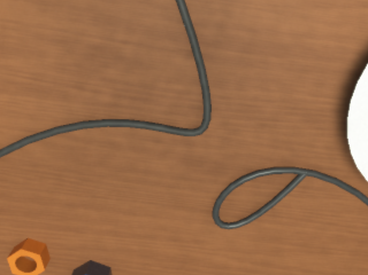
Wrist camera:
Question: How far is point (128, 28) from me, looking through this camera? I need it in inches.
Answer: Approximately 12.0 inches.

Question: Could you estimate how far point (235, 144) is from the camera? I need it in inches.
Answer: Somewhere near 13.6 inches.

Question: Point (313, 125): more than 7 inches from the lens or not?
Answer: yes

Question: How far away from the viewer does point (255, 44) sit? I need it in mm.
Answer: The depth is 310 millimeters.

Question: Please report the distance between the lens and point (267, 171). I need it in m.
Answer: The camera is 0.350 meters from point (267, 171).

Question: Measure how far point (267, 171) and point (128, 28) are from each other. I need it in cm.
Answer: Roughly 17.6 centimeters in a straight line.

